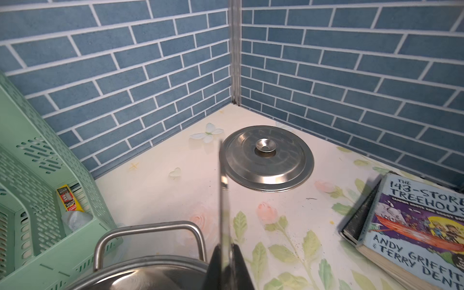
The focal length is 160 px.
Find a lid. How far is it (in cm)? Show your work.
Location: (268, 158)
Edge pixels: (224, 148), (312, 170)
Span in the image = sqrt((312 - 224)**2 + (170 - 148)**2) = 91 px
Real span ~ 24.2 cm
Depth = focal length * real span / span in the image = 160 * 24.2 / 91 = 42.5 cm
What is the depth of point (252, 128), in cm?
54.0
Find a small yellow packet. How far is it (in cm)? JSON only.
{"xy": [70, 201], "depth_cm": 37.8}
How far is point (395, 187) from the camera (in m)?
0.326
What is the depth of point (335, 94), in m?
0.472
